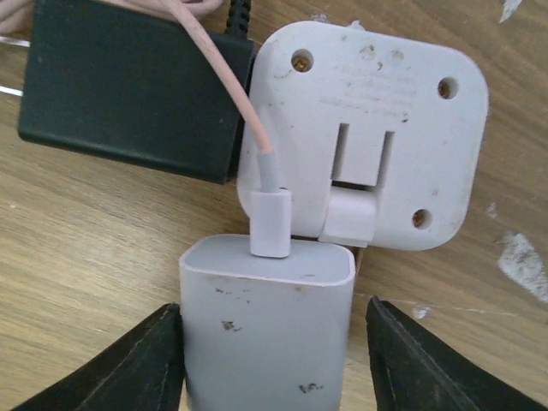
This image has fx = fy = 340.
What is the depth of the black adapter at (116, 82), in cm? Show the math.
Physical size ≈ 4.8 cm
Endpoints: (27, 63), (237, 109)
Size in pixels = √((237 − 27)² + (109 − 63)²) = 215 px
Depth = focal length × physical size ÷ size in pixels = 340 × 4.8 ÷ 215 = 7.6 cm
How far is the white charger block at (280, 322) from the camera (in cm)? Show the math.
Physical size ≈ 4.1 cm
Endpoints: (182, 322), (348, 322)
Size in pixels = 348 − 182 = 166 px
Depth = focal length × physical size ÷ size in pixels = 340 × 4.1 ÷ 166 = 8.4 cm
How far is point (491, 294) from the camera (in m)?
0.114
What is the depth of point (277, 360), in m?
0.080
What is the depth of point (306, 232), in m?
0.094
